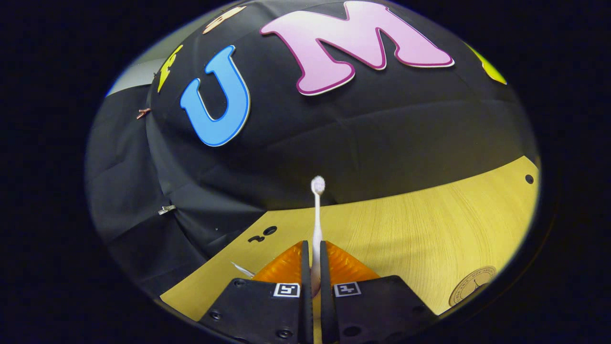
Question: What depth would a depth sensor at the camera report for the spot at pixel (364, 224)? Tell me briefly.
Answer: Somewhere near 0.302 meters.

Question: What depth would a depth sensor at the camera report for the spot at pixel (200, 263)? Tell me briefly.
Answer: Somewhere near 0.609 meters.

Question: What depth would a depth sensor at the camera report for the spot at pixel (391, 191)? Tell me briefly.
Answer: Somewhere near 0.345 meters.

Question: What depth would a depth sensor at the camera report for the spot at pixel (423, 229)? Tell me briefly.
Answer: Somewhere near 0.200 meters.

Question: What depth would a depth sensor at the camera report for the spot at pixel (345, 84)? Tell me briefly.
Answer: Somewhere near 0.234 meters.

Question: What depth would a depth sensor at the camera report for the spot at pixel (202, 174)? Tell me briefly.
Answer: Somewhere near 0.546 meters.

